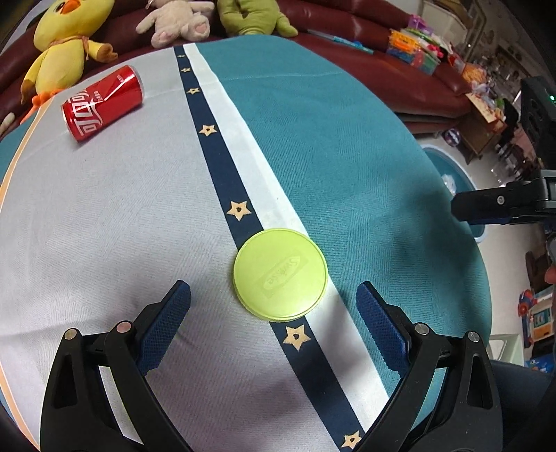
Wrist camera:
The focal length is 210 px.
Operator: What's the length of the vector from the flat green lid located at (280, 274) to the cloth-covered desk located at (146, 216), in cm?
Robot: 10.0 centimeters
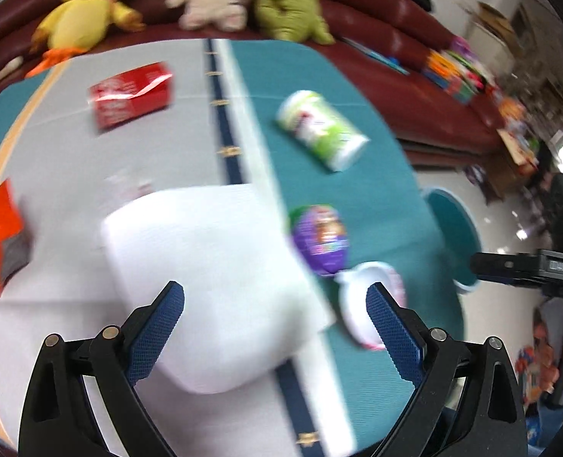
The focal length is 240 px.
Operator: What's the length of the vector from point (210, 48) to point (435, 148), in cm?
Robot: 101.0 centimeters
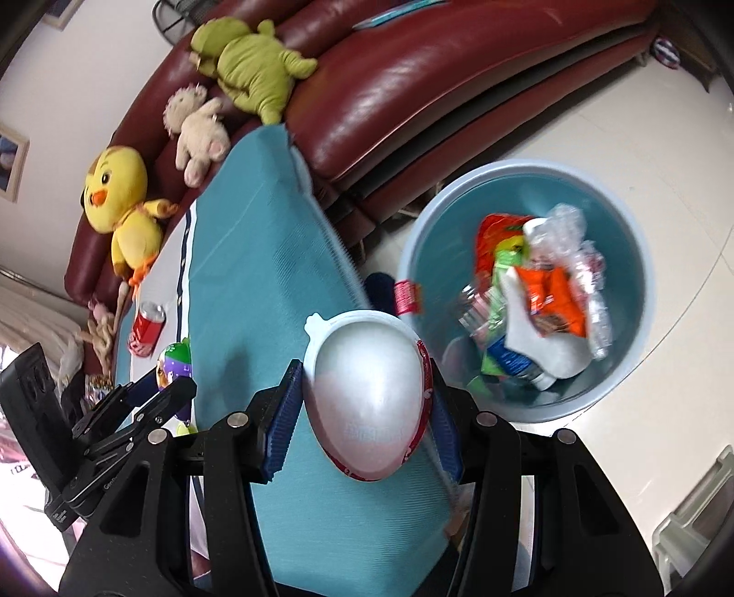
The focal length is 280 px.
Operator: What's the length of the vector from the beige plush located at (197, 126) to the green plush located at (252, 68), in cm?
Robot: 27.8 centimeters
